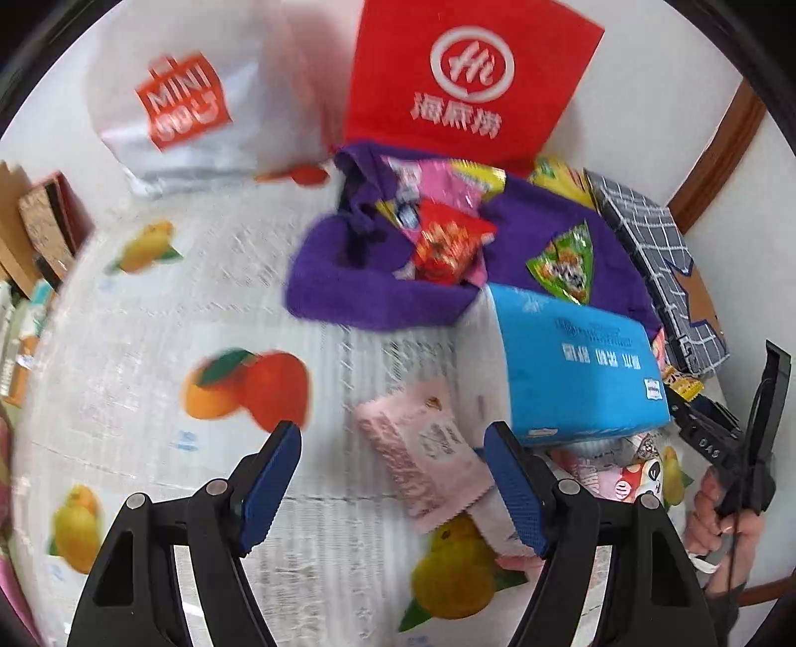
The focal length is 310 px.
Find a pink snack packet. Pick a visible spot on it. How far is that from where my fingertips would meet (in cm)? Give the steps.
Where the fingertips would meet: at (392, 425), depth ≈ 13.1 cm
Pink snack packet: at (423, 448), depth ≈ 15.4 cm
Forward = object depth − fingertip depth = 15.4 − 13.1 = 2.3 cm
Right of the fingertips ≈ 1.6 cm
Down from the fingertips ≈ 1.9 cm
Total distance = √(forward² + right² + down²) = √(2.3² + 1.6² + 1.9²) = 3.4 cm
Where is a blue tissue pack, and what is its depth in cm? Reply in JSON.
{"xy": [577, 369], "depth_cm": 14.4}
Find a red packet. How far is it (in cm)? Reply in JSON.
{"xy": [448, 239], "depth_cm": 19.9}
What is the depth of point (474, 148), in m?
0.280
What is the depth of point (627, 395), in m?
0.145
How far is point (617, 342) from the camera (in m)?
0.162
